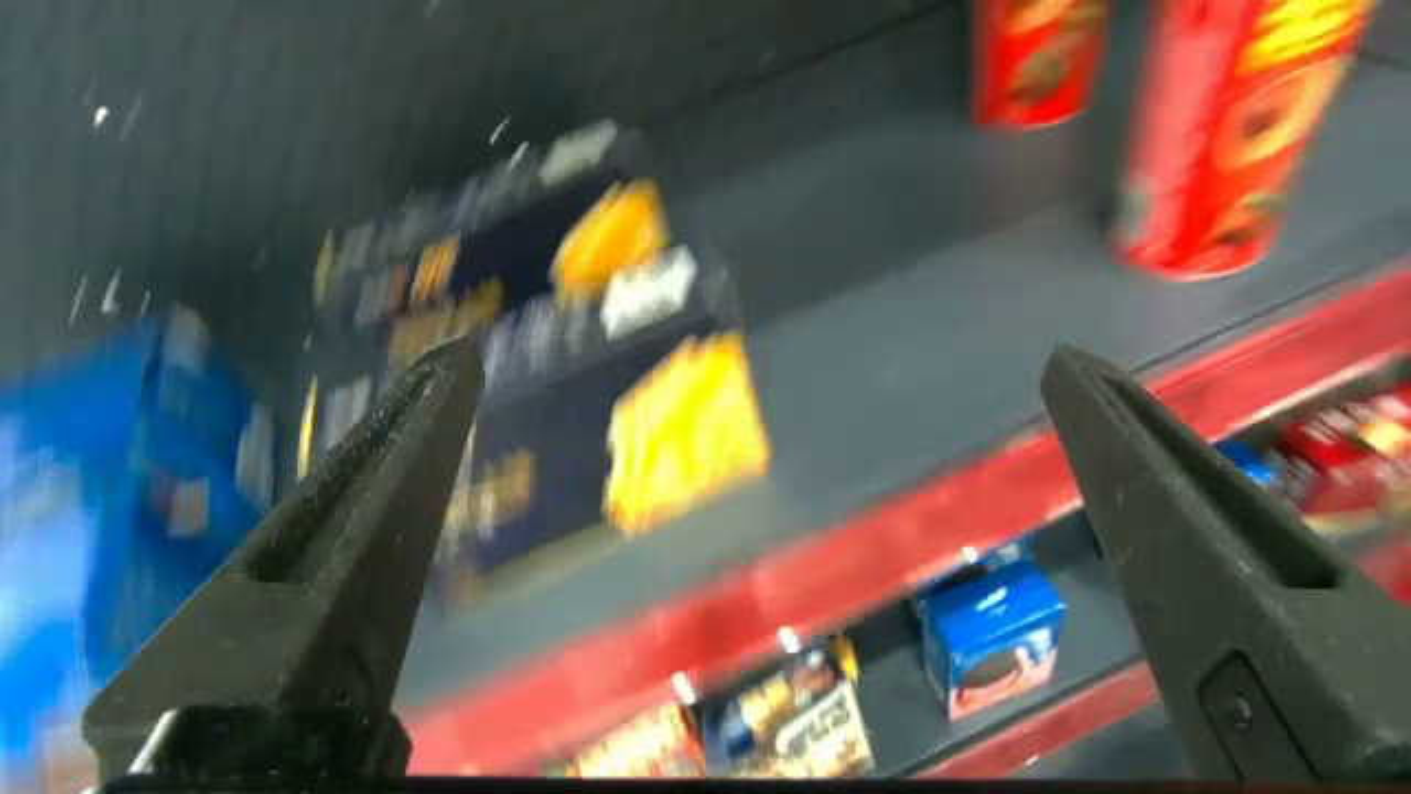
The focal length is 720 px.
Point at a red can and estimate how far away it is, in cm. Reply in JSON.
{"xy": [1041, 36], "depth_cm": 41.8}
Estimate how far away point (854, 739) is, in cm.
55.6
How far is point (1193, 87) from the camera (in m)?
0.288
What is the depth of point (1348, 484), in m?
0.582
